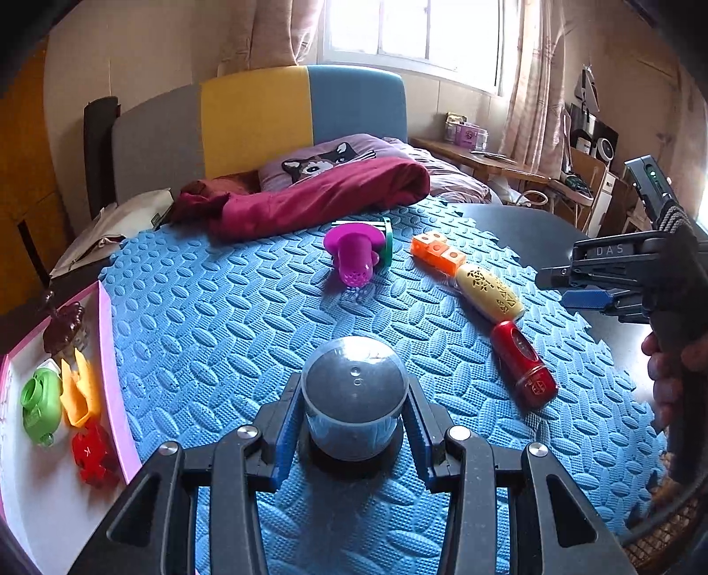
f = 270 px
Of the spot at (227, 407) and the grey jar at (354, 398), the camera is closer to the grey jar at (354, 398).
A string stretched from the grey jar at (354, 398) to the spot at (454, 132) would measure 1.471 m.
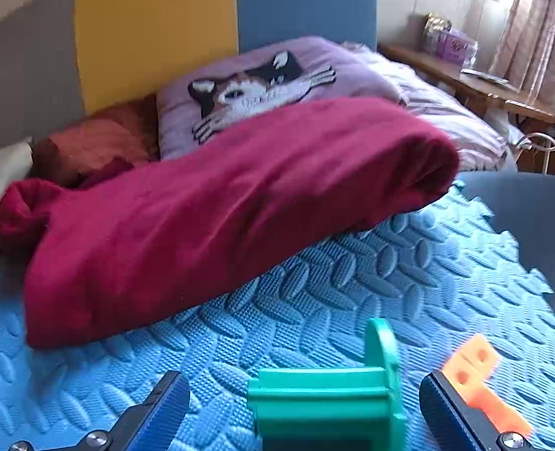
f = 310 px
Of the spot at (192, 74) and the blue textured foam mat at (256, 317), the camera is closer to the blue textured foam mat at (256, 317).
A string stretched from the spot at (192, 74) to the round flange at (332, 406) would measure 0.654 m.
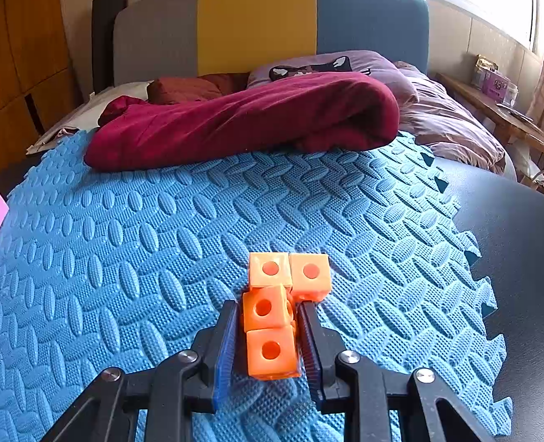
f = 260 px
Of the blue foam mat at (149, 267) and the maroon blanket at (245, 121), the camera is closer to the blue foam mat.
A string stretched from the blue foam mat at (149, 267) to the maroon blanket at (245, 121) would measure 0.136 m.
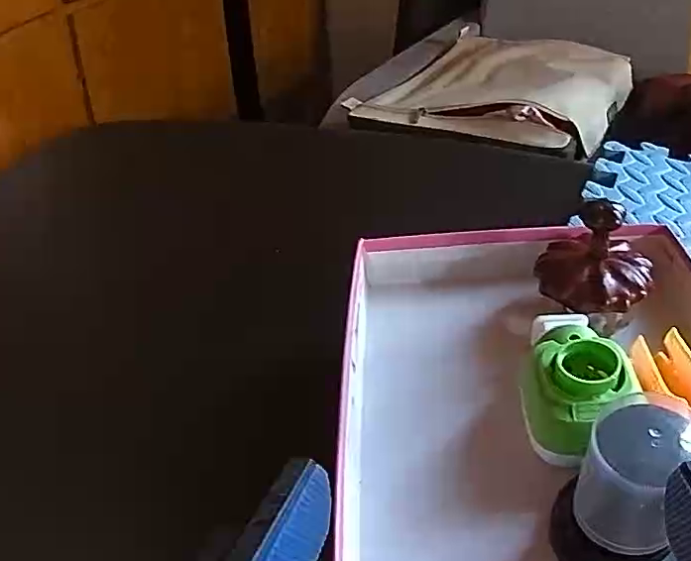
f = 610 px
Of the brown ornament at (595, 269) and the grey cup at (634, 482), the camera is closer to the grey cup.
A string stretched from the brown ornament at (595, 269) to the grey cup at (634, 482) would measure 0.149 m.
